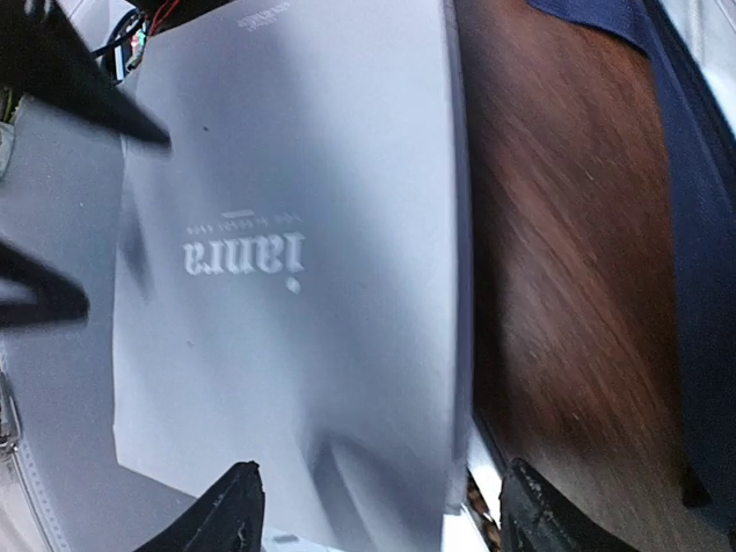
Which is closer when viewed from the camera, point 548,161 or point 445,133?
point 445,133

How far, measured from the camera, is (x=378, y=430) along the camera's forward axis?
0.103 meters

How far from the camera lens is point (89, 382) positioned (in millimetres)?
225

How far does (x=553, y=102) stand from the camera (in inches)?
4.98

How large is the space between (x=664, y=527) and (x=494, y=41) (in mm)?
207

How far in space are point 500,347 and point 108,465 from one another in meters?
0.272

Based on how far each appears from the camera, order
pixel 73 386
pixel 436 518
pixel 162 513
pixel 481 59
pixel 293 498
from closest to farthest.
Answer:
pixel 436 518 < pixel 293 498 < pixel 481 59 < pixel 162 513 < pixel 73 386

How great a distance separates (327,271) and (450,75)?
0.222ft

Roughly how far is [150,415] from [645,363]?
0.194 metres

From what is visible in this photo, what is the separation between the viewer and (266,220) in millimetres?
125

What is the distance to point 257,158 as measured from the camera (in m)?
0.128

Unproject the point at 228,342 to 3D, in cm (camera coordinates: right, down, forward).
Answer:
(-4.8, 2.3, 12.9)

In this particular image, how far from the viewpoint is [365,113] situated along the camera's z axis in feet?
0.364

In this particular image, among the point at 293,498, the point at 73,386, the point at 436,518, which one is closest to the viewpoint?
the point at 436,518

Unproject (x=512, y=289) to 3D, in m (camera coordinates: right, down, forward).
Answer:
(0.051, 0.005, 0.131)

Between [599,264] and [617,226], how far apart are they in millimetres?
15

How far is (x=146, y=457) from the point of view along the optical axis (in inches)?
5.62

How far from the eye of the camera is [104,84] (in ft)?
0.283

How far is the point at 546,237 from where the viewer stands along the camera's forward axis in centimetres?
12.7

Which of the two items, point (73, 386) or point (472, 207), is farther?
point (73, 386)

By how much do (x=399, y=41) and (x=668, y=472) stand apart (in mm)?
178

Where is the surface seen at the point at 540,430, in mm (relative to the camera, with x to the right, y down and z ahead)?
(62, 55, 124)

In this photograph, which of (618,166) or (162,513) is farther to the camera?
(162,513)
